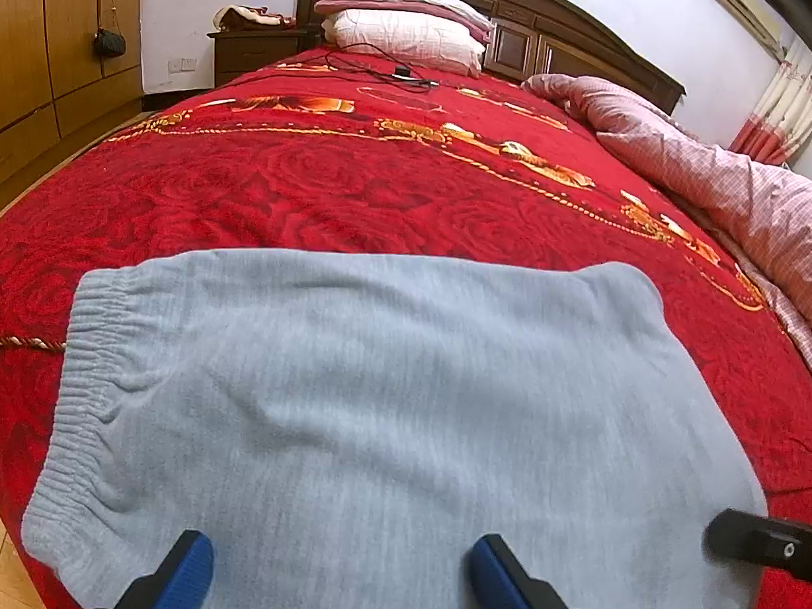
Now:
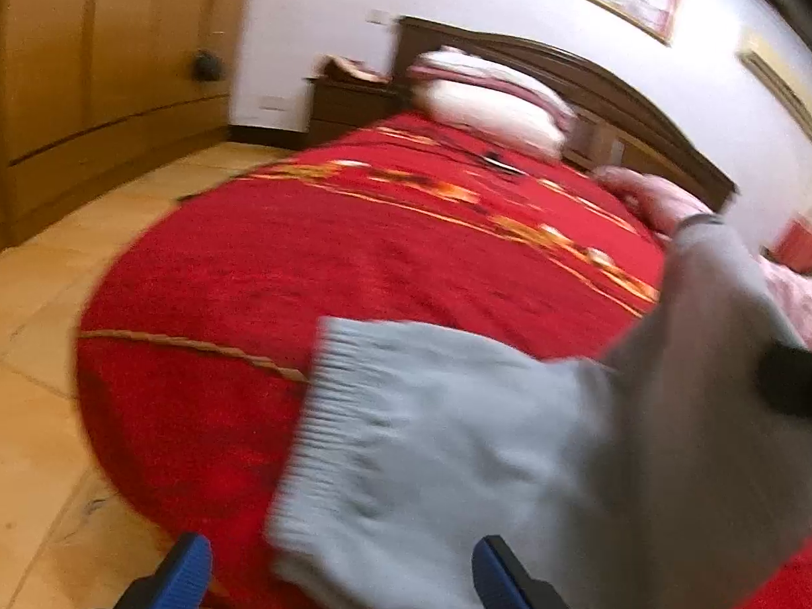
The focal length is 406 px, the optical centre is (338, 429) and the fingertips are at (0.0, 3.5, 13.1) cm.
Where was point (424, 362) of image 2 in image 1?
[197, 299]
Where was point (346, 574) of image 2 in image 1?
[81, 589]
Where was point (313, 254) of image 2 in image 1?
[121, 206]
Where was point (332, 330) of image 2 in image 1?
[84, 287]
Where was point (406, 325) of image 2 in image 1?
[178, 257]
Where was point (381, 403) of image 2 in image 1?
[133, 364]
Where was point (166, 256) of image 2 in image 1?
out of view
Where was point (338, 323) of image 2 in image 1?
[95, 276]
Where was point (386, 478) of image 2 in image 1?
[128, 459]
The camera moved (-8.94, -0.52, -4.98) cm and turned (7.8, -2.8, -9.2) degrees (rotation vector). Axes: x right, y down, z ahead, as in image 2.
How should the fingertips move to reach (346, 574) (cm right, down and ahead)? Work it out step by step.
Same point in image 1: (81, 589)
Lens distortion: too large to triangulate
Depth ≈ 15.4 cm
Right of the camera ≈ 0.3 cm
Down from the camera ≈ 5.8 cm
From the fingertips = (right, down, depth) - fingertips = (0.3, 5.8, 15.4) - (0.0, 3.5, 13.1) = (0.3, 2.3, 2.3) cm
Between the fingers? no
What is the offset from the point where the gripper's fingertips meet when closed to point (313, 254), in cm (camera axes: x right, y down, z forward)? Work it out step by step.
Same point in image 1: (121, 206)
Lens distortion: too large to triangulate
Depth ≈ 28.2 cm
Right of the camera ≈ -1.8 cm
Down from the camera ≈ -13.1 cm
From the fingertips = (right, down, depth) - fingertips = (-1.8, -13.1, 28.2) - (0.0, 3.5, 13.1) = (-1.8, -16.6, 15.1) cm
Between the fingers? no
